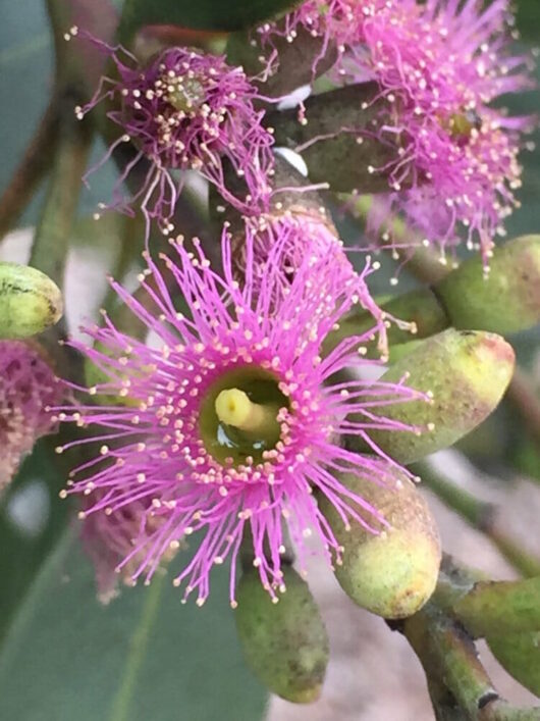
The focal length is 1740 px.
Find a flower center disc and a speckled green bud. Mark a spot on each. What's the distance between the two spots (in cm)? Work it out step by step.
Flower center disc: at (253, 425), depth ~ 13.1 cm
Speckled green bud: at (449, 390), depth ~ 12.4 cm
Difference across the image ~ 1.4 cm
Depth difference = 13.1 - 12.4 = 0.7 cm
Total distance = sqrt(difference across the image**2 + depth difference**2) = sqrt(1.4**2 + 0.7**2) = 1.6 cm
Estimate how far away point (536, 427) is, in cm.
16.7
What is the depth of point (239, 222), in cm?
13.7
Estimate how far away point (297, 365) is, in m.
0.133
